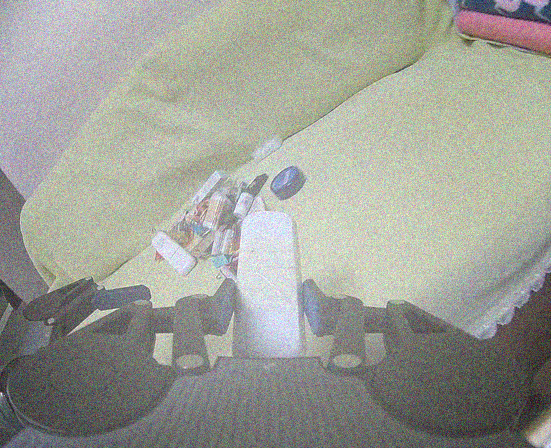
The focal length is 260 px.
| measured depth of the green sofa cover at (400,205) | 324mm. |
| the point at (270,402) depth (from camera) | 44mm. |
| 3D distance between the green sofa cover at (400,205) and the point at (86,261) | 1008mm. |
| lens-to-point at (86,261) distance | 803mm. |
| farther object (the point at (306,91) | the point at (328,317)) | The point at (306,91). |
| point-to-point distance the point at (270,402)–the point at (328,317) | 51mm. |
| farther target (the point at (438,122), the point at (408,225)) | The point at (438,122). |
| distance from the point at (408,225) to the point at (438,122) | 233mm. |
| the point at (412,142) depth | 389mm. |
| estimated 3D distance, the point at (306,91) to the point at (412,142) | 379mm. |
